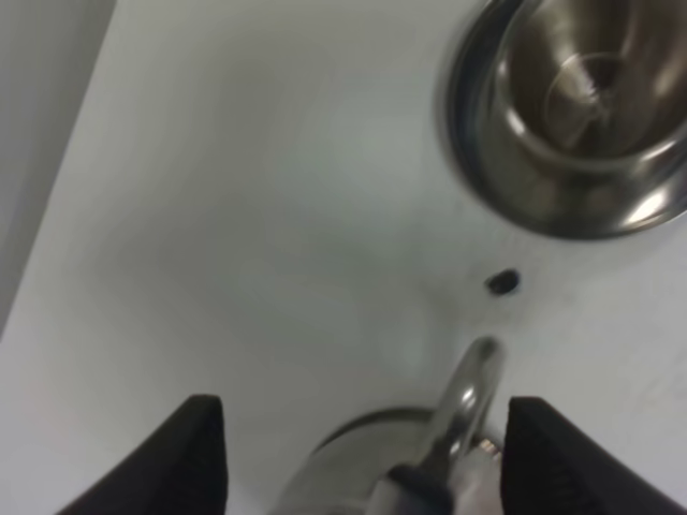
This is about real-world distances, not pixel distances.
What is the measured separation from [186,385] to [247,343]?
1.34 inches

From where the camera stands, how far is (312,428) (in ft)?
0.844

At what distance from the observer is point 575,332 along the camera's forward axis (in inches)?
8.90

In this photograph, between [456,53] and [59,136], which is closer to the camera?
[456,53]

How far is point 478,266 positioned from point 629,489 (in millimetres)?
158

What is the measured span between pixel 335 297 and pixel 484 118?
0.286 feet

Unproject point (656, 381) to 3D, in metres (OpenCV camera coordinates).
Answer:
(0.102, 0.040, 0.218)

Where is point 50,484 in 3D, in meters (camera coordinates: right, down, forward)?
(-0.135, 0.101, 0.297)

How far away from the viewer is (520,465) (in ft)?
0.358

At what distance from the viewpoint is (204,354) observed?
0.898ft

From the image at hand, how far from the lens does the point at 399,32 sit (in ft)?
0.817

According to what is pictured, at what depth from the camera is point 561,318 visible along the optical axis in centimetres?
22.7

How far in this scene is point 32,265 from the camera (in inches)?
11.94

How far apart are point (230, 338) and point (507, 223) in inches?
4.75

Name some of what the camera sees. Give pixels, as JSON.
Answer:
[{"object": "handle", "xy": [468, 396]}]

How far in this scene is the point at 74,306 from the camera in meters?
0.295
